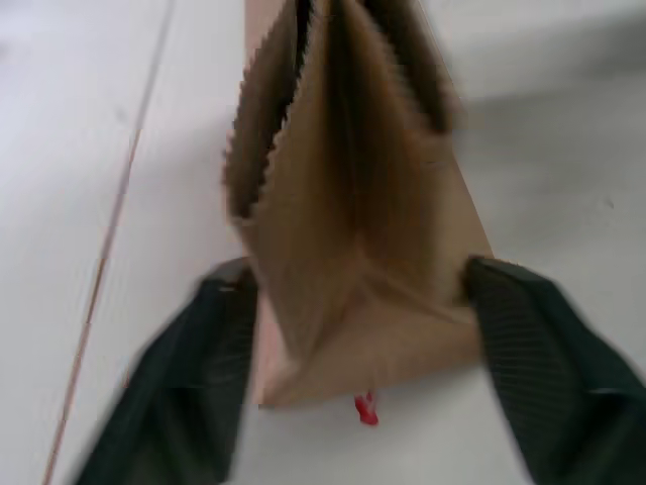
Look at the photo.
1. whats closer to the camera point (108,115) or point (116,274)
point (116,274)
2. For this image, is the camera closer to point (134,130) or not, when compared with point (71,324)? Reply YES or NO.
NO
3. Between point (131,136) and point (67,389), which is at greater depth?
point (131,136)
4. Please report the distance between the lens and point (90,214). Answer in inches.
approx. 9.2 in
5. Please compute the straight-line distance between point (71,324) and point (131,136). Answer in inches.
approx. 5.2 in
6. What's the spatial distance between point (134,130) and point (67,389) in inches?
approx. 6.6 in
